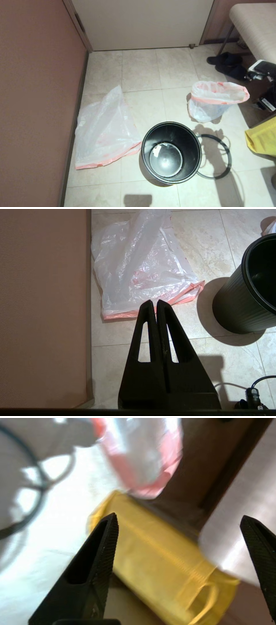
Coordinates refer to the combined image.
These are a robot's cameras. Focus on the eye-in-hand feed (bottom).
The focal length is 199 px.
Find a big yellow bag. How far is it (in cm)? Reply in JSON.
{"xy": [159, 562], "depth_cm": 37.1}
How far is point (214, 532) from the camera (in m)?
0.304
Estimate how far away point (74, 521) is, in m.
0.528
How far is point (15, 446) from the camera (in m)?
0.382
